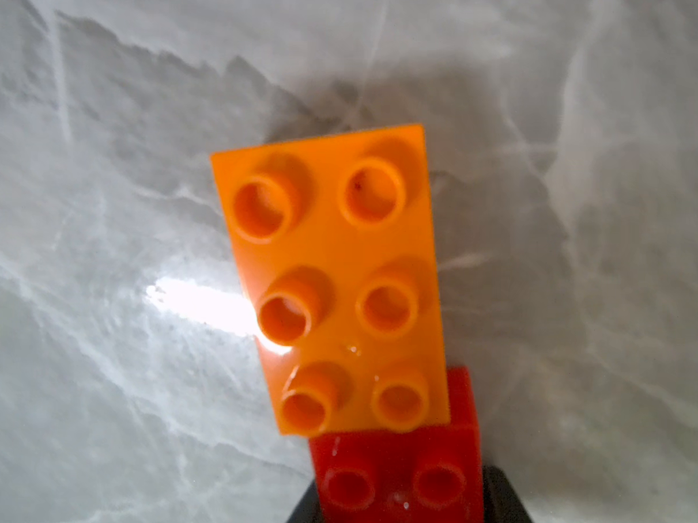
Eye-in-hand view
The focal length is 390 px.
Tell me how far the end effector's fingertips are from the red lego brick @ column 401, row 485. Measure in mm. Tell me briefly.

The red lego brick @ column 401, row 485 sits 22 millimetres from the gripper's fingertips.

